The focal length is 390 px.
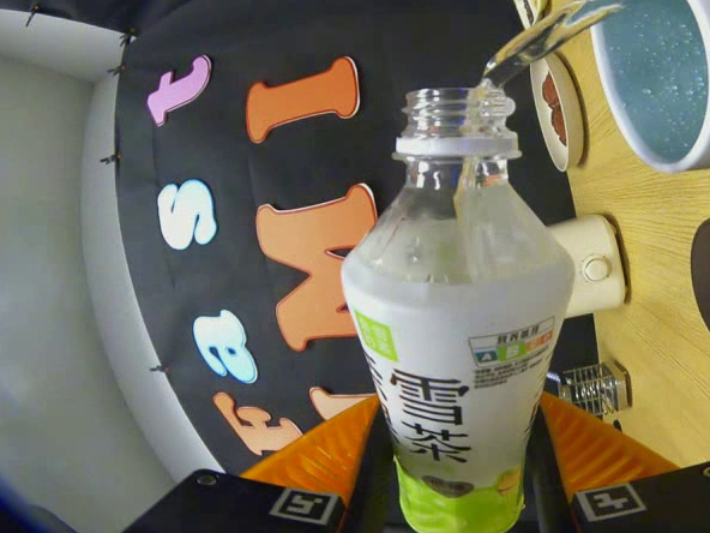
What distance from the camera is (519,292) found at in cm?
7.4

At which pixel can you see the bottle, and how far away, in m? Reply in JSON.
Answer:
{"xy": [456, 348], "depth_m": 0.080}

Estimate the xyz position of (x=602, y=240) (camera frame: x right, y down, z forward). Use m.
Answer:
(0.248, -0.027, 0.340)

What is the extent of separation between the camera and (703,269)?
0.177 meters

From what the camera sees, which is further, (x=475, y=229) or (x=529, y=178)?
(x=529, y=178)

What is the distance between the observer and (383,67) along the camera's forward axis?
26.78 inches

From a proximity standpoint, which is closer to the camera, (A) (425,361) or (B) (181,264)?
(A) (425,361)

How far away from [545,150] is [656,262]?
1.309 feet

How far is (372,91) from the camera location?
696 mm

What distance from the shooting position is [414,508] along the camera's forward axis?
5.13 inches

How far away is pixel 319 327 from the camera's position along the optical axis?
0.822 metres

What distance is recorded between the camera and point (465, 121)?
79mm

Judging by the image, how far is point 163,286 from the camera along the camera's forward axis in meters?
1.073

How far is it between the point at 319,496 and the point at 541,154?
2.196 feet

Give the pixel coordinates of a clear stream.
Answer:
(547, 33)

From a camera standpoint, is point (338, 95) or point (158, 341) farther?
point (158, 341)

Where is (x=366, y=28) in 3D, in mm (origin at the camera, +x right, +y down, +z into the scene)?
(-11, -561, 682)

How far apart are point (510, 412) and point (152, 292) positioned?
1.224m

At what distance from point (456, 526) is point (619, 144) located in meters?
0.386
